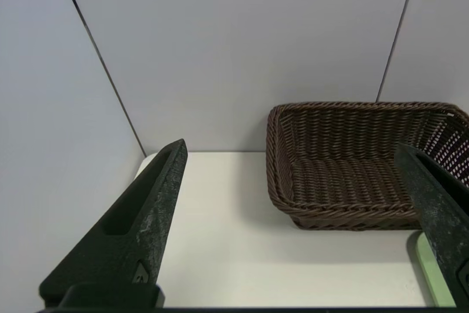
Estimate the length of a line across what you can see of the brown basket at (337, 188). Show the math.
Physical size ~ 18.7 cm
Edge pixels: (395, 103), (397, 229)
Apparent size = sqrt((397 - 395)**2 + (229 - 103)**2) = 126 px
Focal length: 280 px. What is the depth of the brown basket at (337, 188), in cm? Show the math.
Distance = focal length * physical size / apparent size = 280 * 18.7 / 126 = 41.6 cm
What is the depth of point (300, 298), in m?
0.33
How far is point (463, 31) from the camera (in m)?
0.36
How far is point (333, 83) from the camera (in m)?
0.41
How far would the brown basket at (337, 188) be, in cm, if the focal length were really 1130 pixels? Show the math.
Distance = focal length * physical size / apparent size = 1130 * 18.7 / 126 = 167.7 cm
